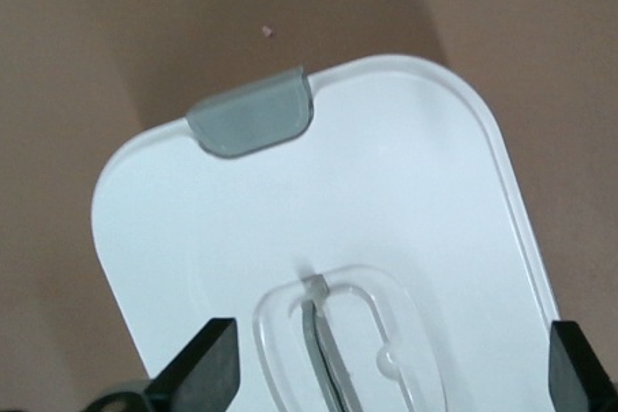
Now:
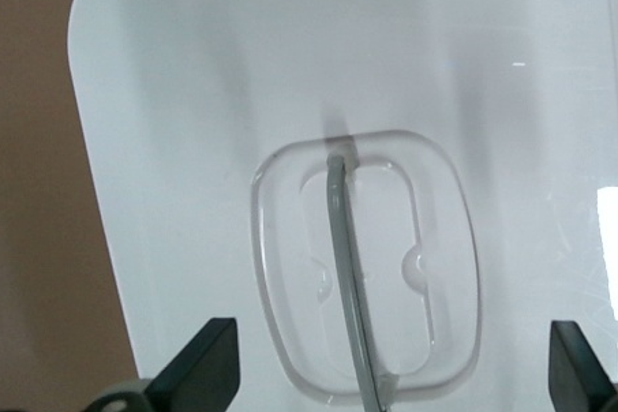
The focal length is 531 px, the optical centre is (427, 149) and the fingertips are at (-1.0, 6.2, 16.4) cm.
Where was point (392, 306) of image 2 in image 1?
[376, 393]
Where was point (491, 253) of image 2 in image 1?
[443, 342]
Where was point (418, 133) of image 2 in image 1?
[369, 264]
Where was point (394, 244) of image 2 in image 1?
[368, 346]
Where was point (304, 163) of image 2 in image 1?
[289, 298]
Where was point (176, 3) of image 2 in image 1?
[169, 199]
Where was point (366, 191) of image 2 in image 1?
[338, 311]
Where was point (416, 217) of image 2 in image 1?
[381, 324]
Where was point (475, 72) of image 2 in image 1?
[402, 216]
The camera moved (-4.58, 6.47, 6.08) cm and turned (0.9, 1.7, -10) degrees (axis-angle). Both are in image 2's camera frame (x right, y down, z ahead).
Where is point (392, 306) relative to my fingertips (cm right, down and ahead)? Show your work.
Same point in image 1: (376, 393)
Lens distortion: small
Corrected for the turn = (376, 393) rotated by (-0.9, -1.7, 10) degrees = (317, 390)
Disparity in y = 390 − 306 = 84 px
Pixels from centre = 390 − 149 = 241 px
Depth = (focal length × move down − pixels from centre × move ahead) ÷ disparity = (531 × 6.47 − 241 × 6.08) ÷ 84 = (3435.57 − 1465.28) ÷ 84 = 1970.29 ÷ 84 = 23.5 cm
Right of the camera = (x − centre x) × depth ÷ focal length = (392 − 427) × 23.5 ÷ 531 = -1.5 cm
Down from the camera = (y − centre y) × depth ÷ focal length = (306 − 149) × 23.5 ÷ 531 = 6.9 cm
Offset = (right, down, depth) − fingertips = (-1.5, 6.9, 23.5) − (-1.0, 6.2, 16.4) = (-0.5, 0.7, 7.1) cm
Between the fingers? no
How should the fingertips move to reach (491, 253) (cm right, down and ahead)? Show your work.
Same point in image 1: (443, 342)
Lens distortion: small
Corrected for the turn = (443, 342) rotated by (-0.9, -1.7, 10) degrees = (393, 350)
Disparity in x = 393 − 491 = -98 px
Pixels from centre = 393 − 427 = -34 px
Depth = (focal length × move right − pixels from centre × move ahead) ÷ disparity = (531 × (-4.58) − (-34) × 6.08) ÷ (-98) = (-2431.98 − (-206.72)) ÷ (-98) = -2225.26 ÷ (-98) = 22.7 cm
Right of the camera = (x − centre x) × depth ÷ focal length = (491 − 427) × 22.7 ÷ 531 = 2.7 cm
Down from the camera = (y − centre y) × depth ÷ focal length = (253 − 149) × 22.7 ÷ 531 = 4.4 cm
Offset = (right, down, depth) − fingertips = (2.7, 4.4, 22.7) − (-1.0, 6.2, 16.4) = (3.7, -1.8, 6.3) cm
Between the fingers? no
